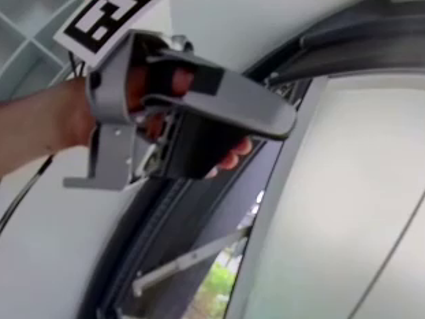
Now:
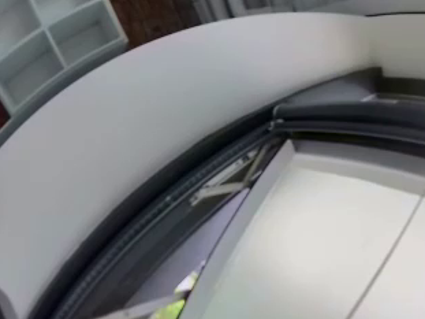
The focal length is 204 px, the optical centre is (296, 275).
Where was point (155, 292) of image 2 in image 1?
[218, 231]
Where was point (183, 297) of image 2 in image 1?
[246, 235]
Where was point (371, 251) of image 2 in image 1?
out of view
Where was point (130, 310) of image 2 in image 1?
[197, 251]
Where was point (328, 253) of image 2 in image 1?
[390, 158]
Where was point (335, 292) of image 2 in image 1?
[405, 191]
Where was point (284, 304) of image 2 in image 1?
[354, 214]
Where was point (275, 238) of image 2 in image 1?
[330, 157]
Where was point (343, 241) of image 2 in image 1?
[402, 144]
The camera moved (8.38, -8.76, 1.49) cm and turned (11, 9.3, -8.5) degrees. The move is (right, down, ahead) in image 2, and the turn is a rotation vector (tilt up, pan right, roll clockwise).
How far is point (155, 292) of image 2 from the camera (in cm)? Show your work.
In image 1: (218, 231)
Lens distortion: too large to triangulate
Depth by eye ≈ 45.4 cm
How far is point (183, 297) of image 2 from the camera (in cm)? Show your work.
In image 1: (246, 235)
Lens distortion: too large to triangulate
Depth by eye ≈ 47.3 cm
